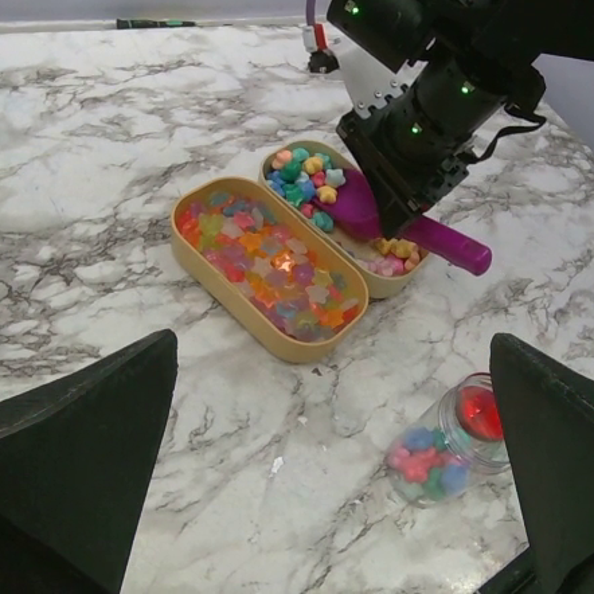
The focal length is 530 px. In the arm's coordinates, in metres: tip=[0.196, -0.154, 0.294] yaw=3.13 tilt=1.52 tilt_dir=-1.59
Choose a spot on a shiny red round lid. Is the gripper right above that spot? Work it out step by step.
Shiny red round lid: at (479, 418)
Spot straight below the gripper: (227, 540)
Gap right in the image ≈ 0.170 m
Gap up in the image ≈ 0.083 m
Image right, in the arm's axes = (cos(yaw), sin(yaw)) = (cos(3.13), sin(3.13)) = (-1.000, 0.012)
Image up, in the arm's axes = (-sin(yaw), cos(yaw)) = (-0.012, -1.000)
Move = gap right × image right + gap up × image up = 0.170 × (-1.000, 0.012) + 0.083 × (-0.012, -1.000) = (-0.171, -0.081) m
Target = tip + move = (0.196, -0.154) + (-0.171, -0.081) = (0.025, -0.235) m
Distance to move = √((-0.171)² + (-0.081)²) = 0.189 m
Lined up (within 0.02 m)? 0.189 ≥ 0.02, so no
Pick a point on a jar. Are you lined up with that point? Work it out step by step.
Jar: at (452, 449)
Spot straight below the gripper: (227, 540)
Gap right in the image ≈ 0.154 m
Gap up in the image ≈ 0.063 m
Image right, in the arm's axes = (cos(yaw), sin(yaw)) = (cos(3.13), sin(3.13)) = (-1.000, 0.012)
Image up, in the arm's axes = (-sin(yaw), cos(yaw)) = (-0.012, -1.000)
Move = gap right × image right + gap up × image up = 0.154 × (-1.000, 0.012) + 0.063 × (-0.012, -1.000) = (-0.155, -0.061) m
Target = tip + move = (0.196, -0.154) + (-0.155, -0.061) = (0.041, -0.215) m
Distance to move = √((-0.155)² + (-0.061)²) = 0.167 m
Lined up (within 0.02 m)? 0.167 ≥ 0.02, so no
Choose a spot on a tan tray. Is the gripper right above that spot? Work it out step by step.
Tan tray: at (293, 351)
Spot straight below the gripper: (227, 540)
Gap right in the image ≈ 0.030 m
Gap up in the image ≈ 0.140 m
Image right, in the arm's axes = (cos(yaw), sin(yaw)) = (cos(3.13), sin(3.13)) = (-1.000, 0.012)
Image up, in the arm's axes = (-sin(yaw), cos(yaw)) = (-0.012, -1.000)
Move = gap right × image right + gap up × image up = 0.030 × (-1.000, 0.012) + 0.140 × (-0.012, -1.000) = (-0.032, -0.140) m
Target = tip + move = (0.196, -0.154) + (-0.032, -0.140) = (0.164, -0.294) m
Distance to move = √((-0.032)² + (-0.140)²) = 0.144 m
Lined up (within 0.02 m)? 0.144 ≥ 0.02, so no
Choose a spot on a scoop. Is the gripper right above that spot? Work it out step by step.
Scoop: at (354, 211)
Spot straight below the gripper: (227, 540)
Gap right in the image ≈ 0.079 m
Gap up in the image ≈ 0.305 m
Image right, in the arm's axes = (cos(yaw), sin(yaw)) = (cos(3.13), sin(3.13)) = (-1.000, 0.012)
Image up, in the arm's axes = (-sin(yaw), cos(yaw)) = (-0.012, -1.000)
Move = gap right × image right + gap up × image up = 0.079 × (-1.000, 0.012) + 0.305 × (-0.012, -1.000) = (-0.083, -0.304) m
Target = tip + move = (0.196, -0.154) + (-0.083, -0.304) = (0.113, -0.458) m
Distance to move = √((-0.083)² + (-0.304)²) = 0.315 m
Lined up (within 0.02 m)? 0.315 ≥ 0.02, so no
